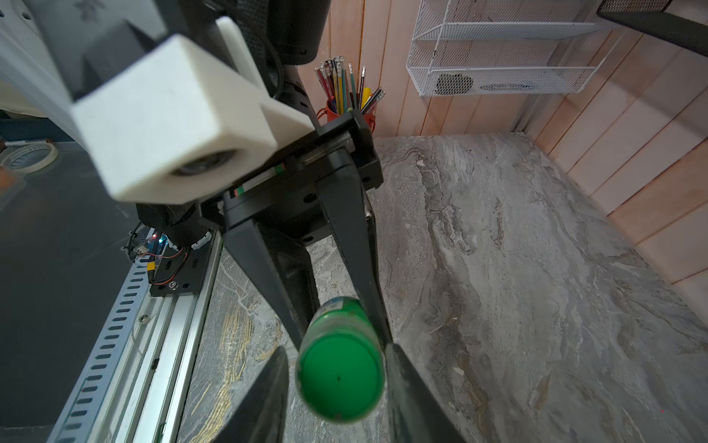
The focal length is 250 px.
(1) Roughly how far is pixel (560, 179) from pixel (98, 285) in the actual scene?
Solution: 0.877 metres
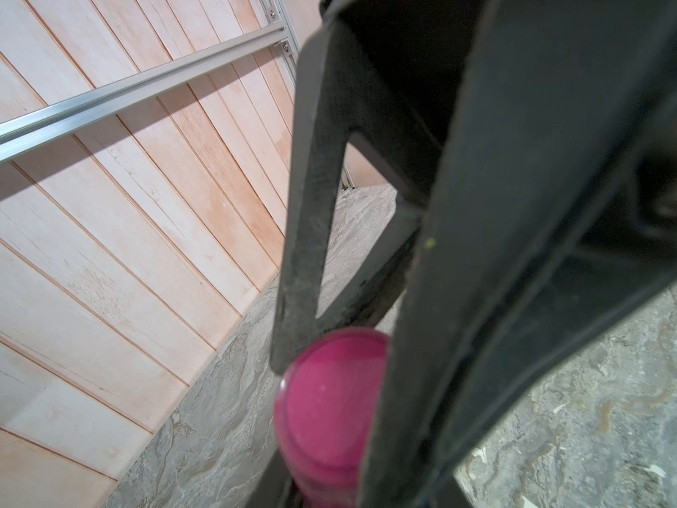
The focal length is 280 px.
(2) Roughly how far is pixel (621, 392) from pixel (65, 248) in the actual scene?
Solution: 0.636 metres
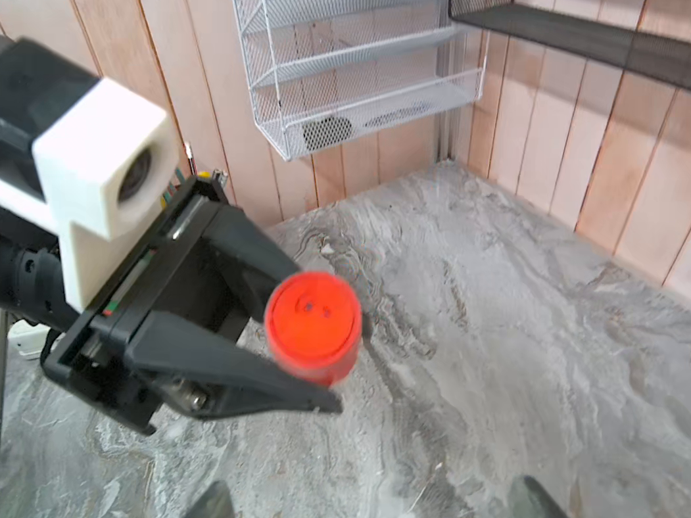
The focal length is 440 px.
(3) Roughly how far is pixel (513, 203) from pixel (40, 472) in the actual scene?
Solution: 0.663 metres
